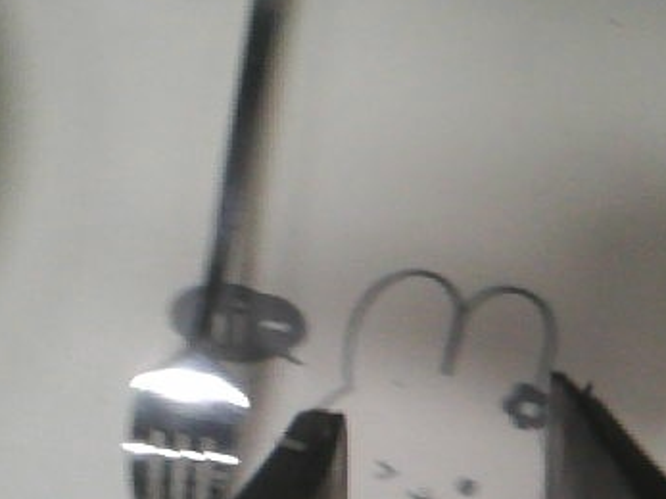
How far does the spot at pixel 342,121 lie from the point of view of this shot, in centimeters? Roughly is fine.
About 22 cm.

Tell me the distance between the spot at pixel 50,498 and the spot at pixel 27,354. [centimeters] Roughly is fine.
3 cm

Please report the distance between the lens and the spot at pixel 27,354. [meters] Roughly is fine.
Approximately 0.23 m.

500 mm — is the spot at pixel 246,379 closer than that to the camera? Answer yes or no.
Yes

